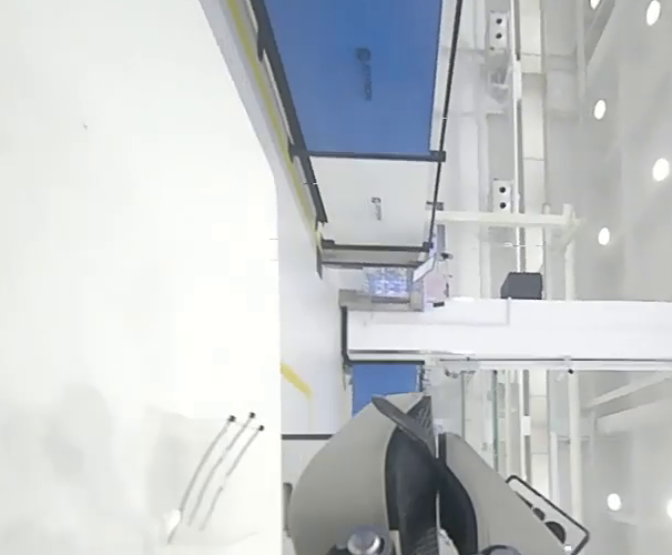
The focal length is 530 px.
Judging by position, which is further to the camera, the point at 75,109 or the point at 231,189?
the point at 231,189

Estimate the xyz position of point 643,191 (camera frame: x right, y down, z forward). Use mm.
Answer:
(2493, -731, 4128)

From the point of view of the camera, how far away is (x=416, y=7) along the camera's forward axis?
2.468 meters

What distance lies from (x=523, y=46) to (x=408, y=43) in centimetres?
330.6

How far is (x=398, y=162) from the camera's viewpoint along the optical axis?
3.431 metres

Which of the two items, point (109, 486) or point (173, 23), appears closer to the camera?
point (109, 486)

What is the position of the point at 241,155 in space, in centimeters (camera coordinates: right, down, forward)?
(-9.9, -12.4, 64.3)

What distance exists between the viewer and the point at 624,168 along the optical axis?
14.137ft

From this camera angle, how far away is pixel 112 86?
377mm

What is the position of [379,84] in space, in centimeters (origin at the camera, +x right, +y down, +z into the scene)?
(24.1, -91.9, 289.5)

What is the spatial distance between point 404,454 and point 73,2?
0.331 m

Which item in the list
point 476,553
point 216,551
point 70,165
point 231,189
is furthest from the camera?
point 231,189

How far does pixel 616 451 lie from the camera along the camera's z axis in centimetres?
419.5

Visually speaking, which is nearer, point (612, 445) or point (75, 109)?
point (75, 109)

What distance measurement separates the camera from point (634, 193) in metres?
4.192

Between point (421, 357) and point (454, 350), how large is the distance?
1.002 feet

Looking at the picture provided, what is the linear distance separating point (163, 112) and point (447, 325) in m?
3.642

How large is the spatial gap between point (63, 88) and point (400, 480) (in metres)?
0.300

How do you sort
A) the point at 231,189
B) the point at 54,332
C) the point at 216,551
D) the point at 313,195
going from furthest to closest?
1. the point at 313,195
2. the point at 231,189
3. the point at 216,551
4. the point at 54,332

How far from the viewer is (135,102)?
1.329 feet

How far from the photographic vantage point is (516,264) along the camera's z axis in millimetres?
4957

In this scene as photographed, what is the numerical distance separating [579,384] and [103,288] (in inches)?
199.81

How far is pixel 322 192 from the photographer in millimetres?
3861
